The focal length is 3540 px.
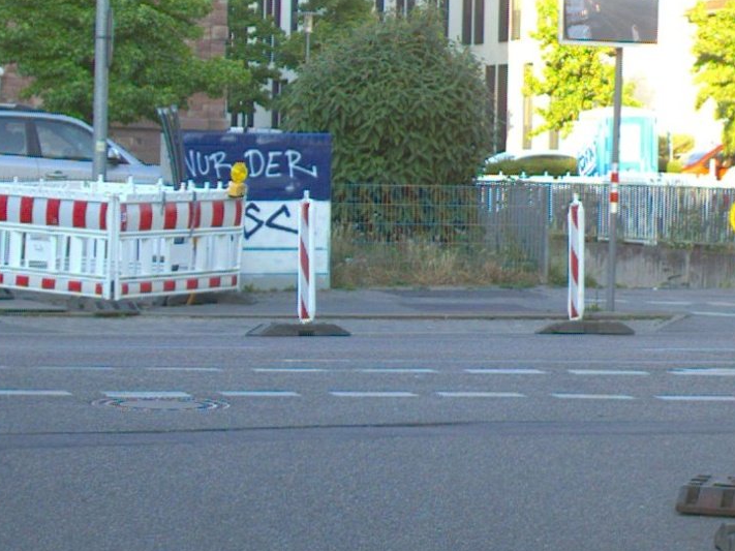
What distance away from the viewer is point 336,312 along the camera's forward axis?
102ft

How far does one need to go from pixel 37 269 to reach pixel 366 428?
15.0 metres

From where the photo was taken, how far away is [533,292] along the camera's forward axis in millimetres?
37862

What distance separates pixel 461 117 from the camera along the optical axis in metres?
39.1

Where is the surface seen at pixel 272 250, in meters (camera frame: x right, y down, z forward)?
(-0.93, -0.24, 34.60)

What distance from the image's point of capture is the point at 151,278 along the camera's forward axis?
32800mm

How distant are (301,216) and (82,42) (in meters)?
29.9

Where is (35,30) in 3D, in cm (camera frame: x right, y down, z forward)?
(-612, -448, 6533)

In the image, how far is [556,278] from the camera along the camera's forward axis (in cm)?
3816

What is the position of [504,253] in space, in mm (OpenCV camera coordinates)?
(1543, -244, 39646)

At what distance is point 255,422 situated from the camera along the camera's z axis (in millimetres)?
19790

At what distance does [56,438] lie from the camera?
60.8ft

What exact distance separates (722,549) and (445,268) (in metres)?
23.5

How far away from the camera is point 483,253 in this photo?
3981 centimetres

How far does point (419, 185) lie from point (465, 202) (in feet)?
2.18

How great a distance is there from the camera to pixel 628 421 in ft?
66.8
